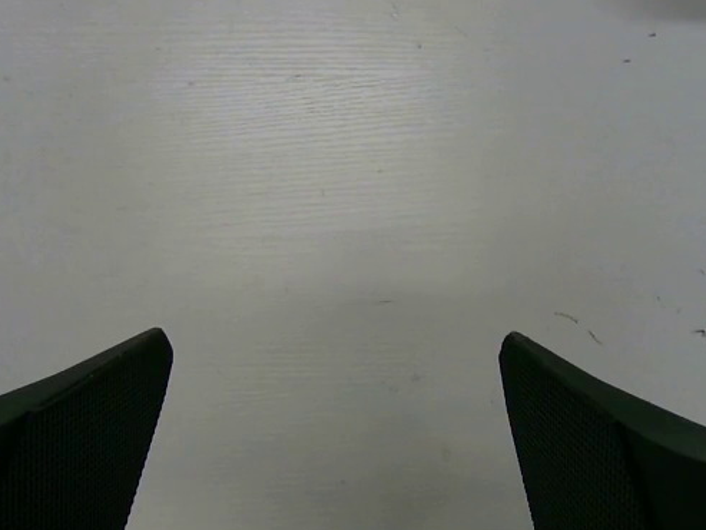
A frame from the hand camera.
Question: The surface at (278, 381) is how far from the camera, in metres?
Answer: It's 0.352 m away.

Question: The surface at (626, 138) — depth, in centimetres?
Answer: 34.3 cm or so.

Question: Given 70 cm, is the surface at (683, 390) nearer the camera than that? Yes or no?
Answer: Yes

